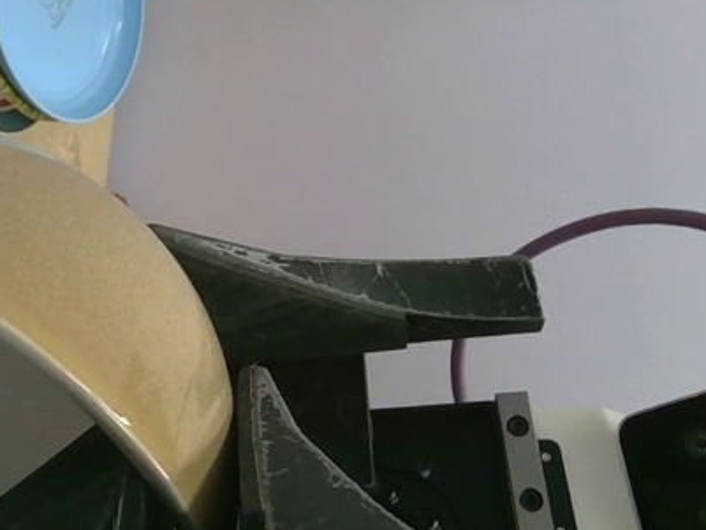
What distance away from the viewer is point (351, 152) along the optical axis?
893mm

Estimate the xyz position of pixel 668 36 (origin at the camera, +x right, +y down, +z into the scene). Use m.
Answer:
(0.339, -0.251, 0.871)

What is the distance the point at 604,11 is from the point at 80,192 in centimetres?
87.2

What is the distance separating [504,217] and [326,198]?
0.20 metres

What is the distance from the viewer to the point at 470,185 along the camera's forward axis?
2.909 ft

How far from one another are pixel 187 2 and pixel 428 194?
37.4cm

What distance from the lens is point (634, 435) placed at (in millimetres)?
231

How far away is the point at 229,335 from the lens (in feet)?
0.61

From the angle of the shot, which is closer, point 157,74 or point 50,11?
point 50,11

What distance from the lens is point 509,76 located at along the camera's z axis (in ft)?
2.89

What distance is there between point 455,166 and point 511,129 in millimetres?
74

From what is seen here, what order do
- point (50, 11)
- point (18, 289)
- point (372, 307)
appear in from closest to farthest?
point (18, 289) < point (372, 307) < point (50, 11)

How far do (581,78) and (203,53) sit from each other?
0.44 m

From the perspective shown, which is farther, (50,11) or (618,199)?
(618,199)

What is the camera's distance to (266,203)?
898 mm

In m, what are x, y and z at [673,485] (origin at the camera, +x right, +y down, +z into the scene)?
(0.085, 0.059, 0.220)

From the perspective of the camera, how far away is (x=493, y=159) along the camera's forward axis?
2.902ft

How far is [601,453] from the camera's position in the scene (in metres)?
0.23

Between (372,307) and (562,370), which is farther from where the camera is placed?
(562,370)

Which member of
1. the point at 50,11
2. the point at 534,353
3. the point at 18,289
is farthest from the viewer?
the point at 534,353

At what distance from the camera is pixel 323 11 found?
2.928 feet

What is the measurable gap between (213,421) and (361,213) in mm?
797

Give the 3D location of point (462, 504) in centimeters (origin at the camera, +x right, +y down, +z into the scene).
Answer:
(2.9, 6.7, 22.2)
